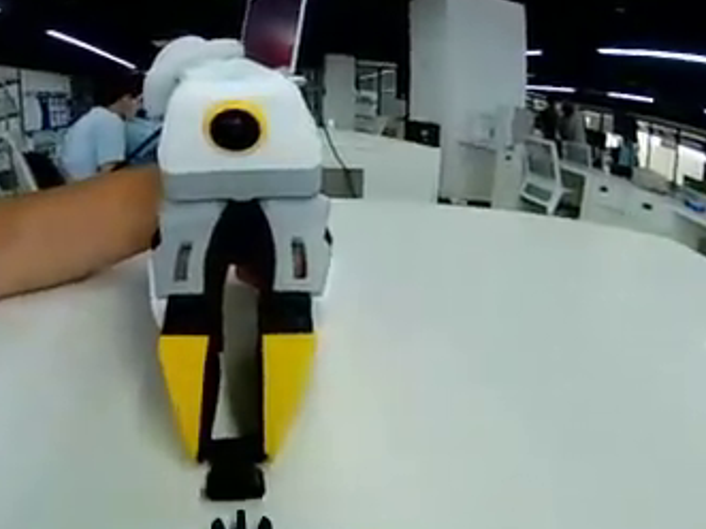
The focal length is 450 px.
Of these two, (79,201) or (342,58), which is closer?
(79,201)

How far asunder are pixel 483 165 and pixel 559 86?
1.777 meters

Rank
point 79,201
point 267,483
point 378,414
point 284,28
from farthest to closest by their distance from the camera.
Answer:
point 284,28 > point 79,201 > point 378,414 > point 267,483

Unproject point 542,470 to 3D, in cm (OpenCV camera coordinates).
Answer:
(8.7, 8.2, 16.8)

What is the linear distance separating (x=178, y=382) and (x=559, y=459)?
170 mm

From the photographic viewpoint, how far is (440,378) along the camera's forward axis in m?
0.229

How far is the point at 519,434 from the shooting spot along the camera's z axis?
0.190m

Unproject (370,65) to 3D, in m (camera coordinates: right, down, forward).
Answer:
(0.341, -2.586, 5.427)

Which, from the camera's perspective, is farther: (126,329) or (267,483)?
(126,329)

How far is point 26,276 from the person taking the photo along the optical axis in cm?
26.6

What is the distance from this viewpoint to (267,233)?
0.203 meters

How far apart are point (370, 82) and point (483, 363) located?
18.889 feet

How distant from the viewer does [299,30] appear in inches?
26.56

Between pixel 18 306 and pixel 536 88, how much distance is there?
606.5 cm

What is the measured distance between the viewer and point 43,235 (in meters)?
0.266

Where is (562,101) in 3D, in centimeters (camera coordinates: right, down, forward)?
(266.7, -208.4, 488.9)

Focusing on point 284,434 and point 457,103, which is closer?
point 284,434

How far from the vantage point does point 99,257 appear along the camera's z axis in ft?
0.950

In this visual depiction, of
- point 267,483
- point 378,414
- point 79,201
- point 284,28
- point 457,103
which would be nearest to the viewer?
point 267,483

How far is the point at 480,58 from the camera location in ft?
14.304

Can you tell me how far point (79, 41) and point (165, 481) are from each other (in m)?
6.269

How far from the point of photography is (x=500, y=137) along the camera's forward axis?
4114 millimetres
